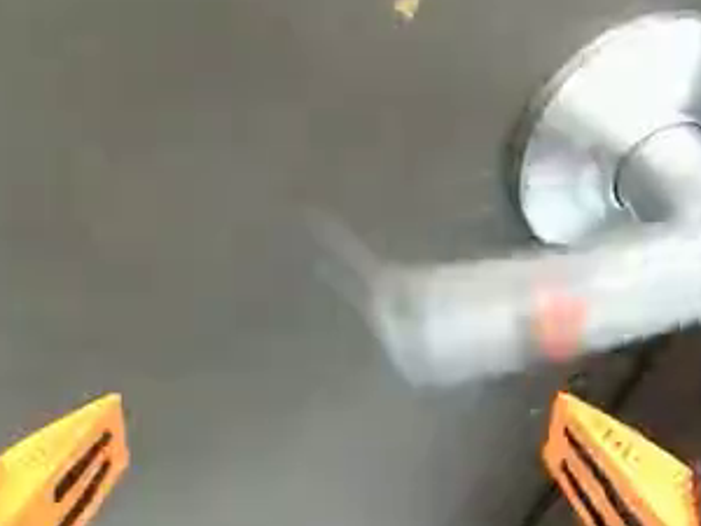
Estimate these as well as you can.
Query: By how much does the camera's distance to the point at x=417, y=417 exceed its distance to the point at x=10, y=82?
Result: 95 mm behind.
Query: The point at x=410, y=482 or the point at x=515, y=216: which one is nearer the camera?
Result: The point at x=515, y=216 is the nearer one.
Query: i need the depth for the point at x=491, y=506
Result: The depth is 283 mm.
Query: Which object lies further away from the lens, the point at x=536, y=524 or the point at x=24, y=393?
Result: The point at x=536, y=524 is more distant.
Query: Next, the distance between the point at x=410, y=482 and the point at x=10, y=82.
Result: About 224 mm.
